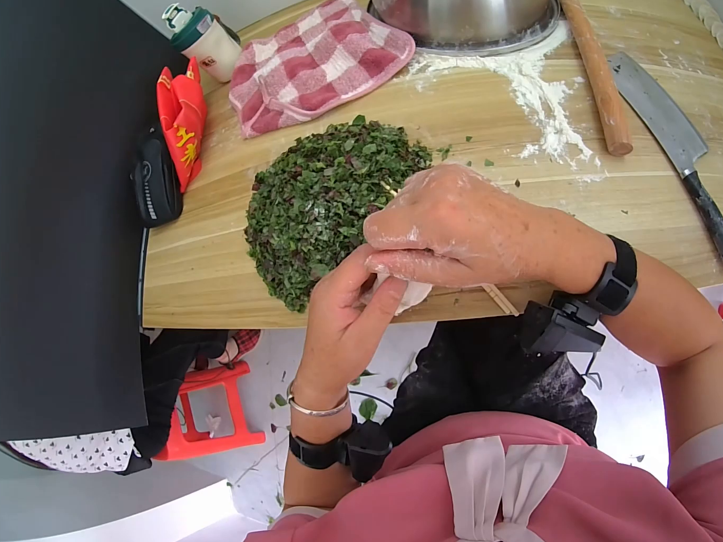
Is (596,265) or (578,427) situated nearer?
(596,265)

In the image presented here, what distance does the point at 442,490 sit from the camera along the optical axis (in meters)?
0.213

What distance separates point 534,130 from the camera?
28.5 centimetres

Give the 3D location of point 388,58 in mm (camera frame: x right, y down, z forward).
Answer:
(29, -270, 349)

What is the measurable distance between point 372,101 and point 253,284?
0.267 metres

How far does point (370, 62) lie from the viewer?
36.2 centimetres

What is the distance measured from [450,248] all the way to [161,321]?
1.543 ft

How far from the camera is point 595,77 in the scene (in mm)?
241

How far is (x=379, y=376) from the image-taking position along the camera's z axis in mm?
1039

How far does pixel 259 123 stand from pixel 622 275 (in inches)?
17.93

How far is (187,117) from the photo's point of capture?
365mm

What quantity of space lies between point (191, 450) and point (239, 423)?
0.274m

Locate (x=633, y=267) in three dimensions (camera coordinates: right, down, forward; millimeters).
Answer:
(191, -3, 170)

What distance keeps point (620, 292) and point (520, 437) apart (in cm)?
22.3

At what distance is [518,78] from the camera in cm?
29.7

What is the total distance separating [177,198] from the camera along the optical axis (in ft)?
1.465

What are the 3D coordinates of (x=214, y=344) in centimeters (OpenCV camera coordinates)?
(-47.9, 23.5, 96.2)

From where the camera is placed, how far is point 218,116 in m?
0.474

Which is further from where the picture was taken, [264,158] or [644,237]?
[264,158]

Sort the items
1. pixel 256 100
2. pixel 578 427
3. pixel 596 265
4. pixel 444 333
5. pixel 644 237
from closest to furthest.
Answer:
pixel 596 265 < pixel 644 237 < pixel 578 427 < pixel 256 100 < pixel 444 333

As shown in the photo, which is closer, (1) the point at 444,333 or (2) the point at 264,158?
(2) the point at 264,158

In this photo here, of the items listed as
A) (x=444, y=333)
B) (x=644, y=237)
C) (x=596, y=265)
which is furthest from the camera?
(x=444, y=333)

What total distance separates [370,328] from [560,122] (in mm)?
289
